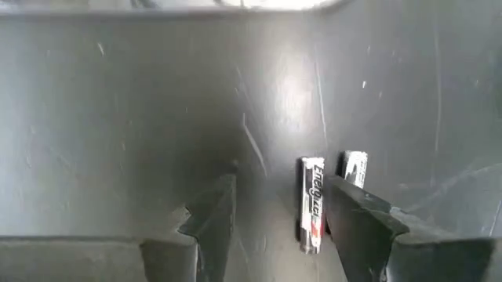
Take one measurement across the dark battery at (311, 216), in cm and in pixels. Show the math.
Physical span ~ 4.4 cm
Endpoints: (311, 157), (311, 253)
Apparent span = 253 - 157 = 96 px
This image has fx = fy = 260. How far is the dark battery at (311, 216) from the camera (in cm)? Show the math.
Distance from the camera = focal length * physical span / apparent span = 260 * 4.4 / 96 = 11.9 cm
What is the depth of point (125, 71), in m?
0.11
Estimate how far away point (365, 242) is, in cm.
7.2
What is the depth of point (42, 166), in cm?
10.9
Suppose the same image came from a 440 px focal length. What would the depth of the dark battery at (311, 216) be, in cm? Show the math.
Distance from the camera = focal length * physical span / apparent span = 440 * 4.4 / 96 = 20.2 cm
